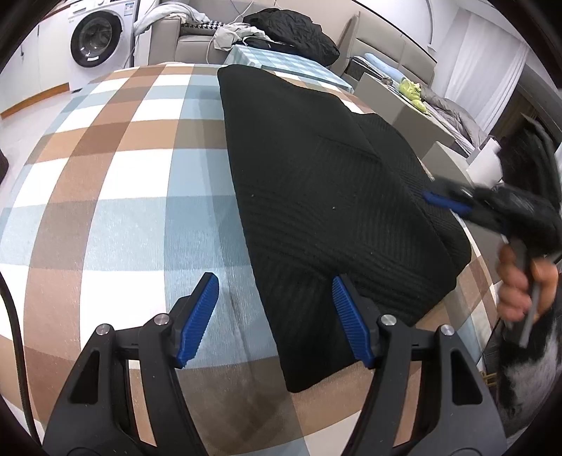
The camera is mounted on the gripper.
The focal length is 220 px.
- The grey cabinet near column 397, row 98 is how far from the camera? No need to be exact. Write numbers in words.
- seventy-four centimetres
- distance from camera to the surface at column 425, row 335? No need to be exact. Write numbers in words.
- six centimetres
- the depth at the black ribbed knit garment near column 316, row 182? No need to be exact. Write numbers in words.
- seventeen centimetres
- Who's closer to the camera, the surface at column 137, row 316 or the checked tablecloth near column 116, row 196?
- the surface at column 137, row 316
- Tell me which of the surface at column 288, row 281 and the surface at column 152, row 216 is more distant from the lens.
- the surface at column 152, row 216
